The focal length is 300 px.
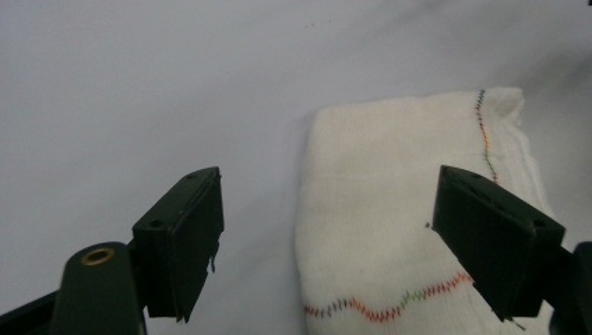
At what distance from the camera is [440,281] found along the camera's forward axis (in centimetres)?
15.3

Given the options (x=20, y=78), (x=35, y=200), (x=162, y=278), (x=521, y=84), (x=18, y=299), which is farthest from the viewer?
(x=521, y=84)

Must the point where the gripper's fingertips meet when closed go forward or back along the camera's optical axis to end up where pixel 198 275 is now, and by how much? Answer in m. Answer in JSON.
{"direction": "back", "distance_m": 0.034}

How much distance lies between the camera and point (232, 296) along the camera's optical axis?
14.4cm

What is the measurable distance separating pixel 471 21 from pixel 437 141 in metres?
0.132

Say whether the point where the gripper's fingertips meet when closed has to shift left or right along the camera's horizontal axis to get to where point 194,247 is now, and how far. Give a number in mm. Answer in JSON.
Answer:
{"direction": "left", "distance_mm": 36}

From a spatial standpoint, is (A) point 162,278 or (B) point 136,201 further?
(B) point 136,201

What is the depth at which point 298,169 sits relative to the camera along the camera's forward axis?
177mm

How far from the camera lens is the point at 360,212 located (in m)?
0.167

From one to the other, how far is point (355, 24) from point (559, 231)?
0.708ft

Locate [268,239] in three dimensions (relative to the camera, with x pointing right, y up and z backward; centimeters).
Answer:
(-1.4, -3.7, -15.7)

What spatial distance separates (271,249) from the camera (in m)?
0.155

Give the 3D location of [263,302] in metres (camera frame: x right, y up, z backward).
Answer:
(-0.016, -0.064, -0.144)

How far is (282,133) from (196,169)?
5.6 cm

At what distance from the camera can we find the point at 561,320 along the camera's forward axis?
0.210 feet

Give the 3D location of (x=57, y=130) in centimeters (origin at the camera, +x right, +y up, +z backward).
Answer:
(-14.1, 2.2, -17.8)

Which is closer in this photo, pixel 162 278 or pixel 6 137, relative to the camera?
pixel 162 278

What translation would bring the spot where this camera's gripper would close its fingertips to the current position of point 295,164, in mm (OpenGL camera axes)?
(-10, 10, -65)

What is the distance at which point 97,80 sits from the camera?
0.197 m

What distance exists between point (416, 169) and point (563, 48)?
182 millimetres

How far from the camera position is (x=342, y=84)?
20.9 centimetres

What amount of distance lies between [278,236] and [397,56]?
0.527ft

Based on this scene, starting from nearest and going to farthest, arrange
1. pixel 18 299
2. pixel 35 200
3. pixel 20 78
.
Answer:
1. pixel 18 299
2. pixel 35 200
3. pixel 20 78

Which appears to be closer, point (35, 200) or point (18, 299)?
point (18, 299)

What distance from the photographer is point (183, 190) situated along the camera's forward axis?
0.271 ft

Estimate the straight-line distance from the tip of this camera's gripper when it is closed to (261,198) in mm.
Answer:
62

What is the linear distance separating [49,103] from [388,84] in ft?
0.721
